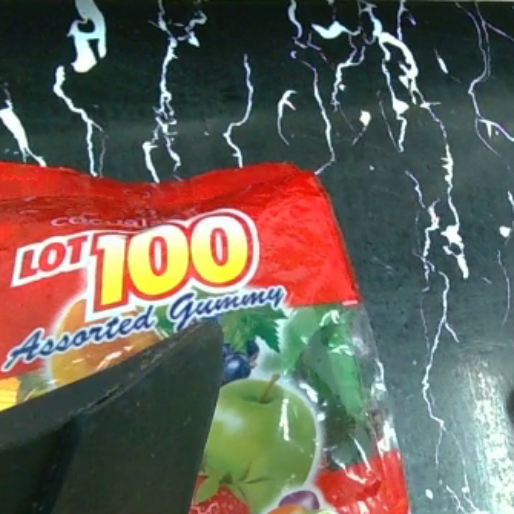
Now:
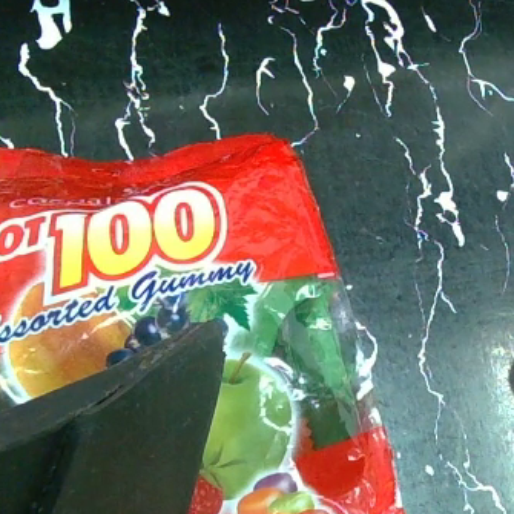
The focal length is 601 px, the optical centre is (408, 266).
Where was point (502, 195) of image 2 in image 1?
[505, 231]
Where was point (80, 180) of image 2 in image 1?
[118, 201]
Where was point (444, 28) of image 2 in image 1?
[455, 70]
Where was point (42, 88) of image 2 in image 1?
[75, 109]
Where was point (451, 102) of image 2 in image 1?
[460, 140]
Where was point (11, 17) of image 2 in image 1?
[48, 40]
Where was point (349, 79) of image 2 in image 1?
[365, 113]
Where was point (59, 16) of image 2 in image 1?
[94, 41]
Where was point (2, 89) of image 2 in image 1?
[37, 109]
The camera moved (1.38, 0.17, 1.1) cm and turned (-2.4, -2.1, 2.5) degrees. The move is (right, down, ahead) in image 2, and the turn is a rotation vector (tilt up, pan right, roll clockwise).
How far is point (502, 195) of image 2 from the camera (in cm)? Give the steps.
Same point in image 1: (505, 231)
Lens distortion: small
With the camera's turn undone = (505, 231) rotated by (2.4, 2.1, -2.5) degrees = (526, 201)
Parallax in x = 526 - 502 = 24 px
Pixels from centre = 526 - 408 = 118 px
Depth = (focal length * move right - pixels from centre * move ahead) / parallax = (601 * 1.38 - 118 * 1.1) / 24 = (829.38 - 129.8) / 24 = 699.58 / 24 = 29.1 cm
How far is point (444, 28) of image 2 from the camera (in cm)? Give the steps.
Same point in image 1: (455, 70)
Lens distortion: small
With the camera's turn undone = (455, 70) rotated by (2.4, 2.1, -2.5) degrees = (469, 39)
Parallax in x = 469 - 444 = 25 px
Pixels from centre = 469 - 408 = 61 px
Depth = (focal length * move right - pixels from centre * move ahead) / parallax = (601 * 1.38 - 61 * 1.1) / 25 = (829.38 - 67.1) / 25 = 762.28 / 25 = 30.5 cm
